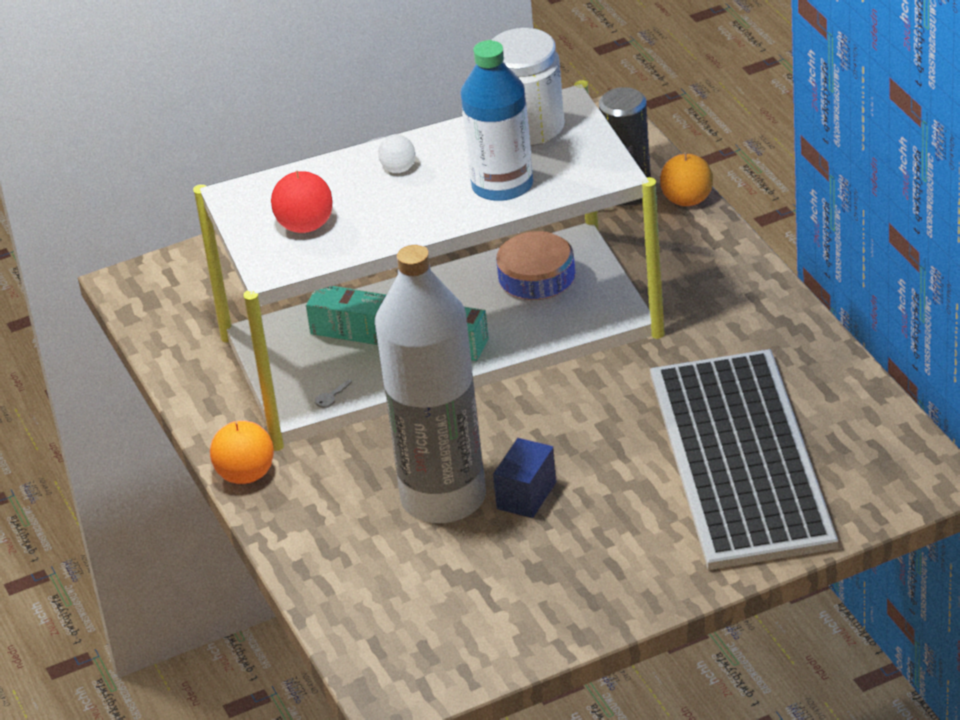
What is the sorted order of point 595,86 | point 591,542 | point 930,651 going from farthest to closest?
point 595,86, point 930,651, point 591,542

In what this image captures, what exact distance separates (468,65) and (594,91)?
1.354 m

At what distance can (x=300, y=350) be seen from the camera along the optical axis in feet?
10.373

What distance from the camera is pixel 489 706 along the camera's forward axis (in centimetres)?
276.9

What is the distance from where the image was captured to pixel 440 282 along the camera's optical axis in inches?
111.08

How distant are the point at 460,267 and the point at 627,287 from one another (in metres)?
0.191

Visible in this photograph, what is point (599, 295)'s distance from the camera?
3.190 m

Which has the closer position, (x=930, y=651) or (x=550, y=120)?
(x=550, y=120)

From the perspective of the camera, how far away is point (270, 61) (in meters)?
3.617

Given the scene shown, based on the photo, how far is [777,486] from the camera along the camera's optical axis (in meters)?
2.935

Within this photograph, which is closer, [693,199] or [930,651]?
[693,199]

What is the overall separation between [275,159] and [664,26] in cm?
166.2

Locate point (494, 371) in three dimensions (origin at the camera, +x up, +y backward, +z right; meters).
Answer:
(-0.012, -3.111, 0.015)

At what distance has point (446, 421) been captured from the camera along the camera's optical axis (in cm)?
287.7

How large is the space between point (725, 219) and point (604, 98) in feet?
0.637

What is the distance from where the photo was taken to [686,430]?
3.010 metres

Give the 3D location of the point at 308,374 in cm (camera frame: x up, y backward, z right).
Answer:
(-1.5, -313.0, -18.3)
